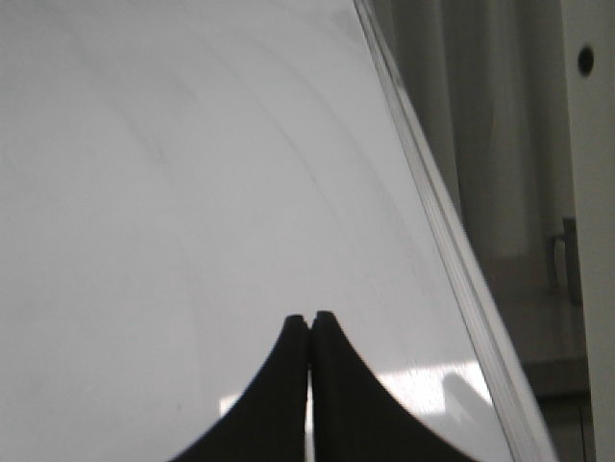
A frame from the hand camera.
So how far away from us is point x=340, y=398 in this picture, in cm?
I'd say 7.6 centimeters.

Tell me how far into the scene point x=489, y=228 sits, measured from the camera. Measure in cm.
That's 86.9 centimeters.

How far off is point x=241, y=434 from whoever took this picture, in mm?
67 millimeters from the camera.

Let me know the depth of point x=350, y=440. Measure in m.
Roughly 0.064 meters.

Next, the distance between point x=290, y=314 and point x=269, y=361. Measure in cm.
My estimate is 19.4 centimeters.

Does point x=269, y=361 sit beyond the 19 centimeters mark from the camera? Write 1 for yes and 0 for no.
0

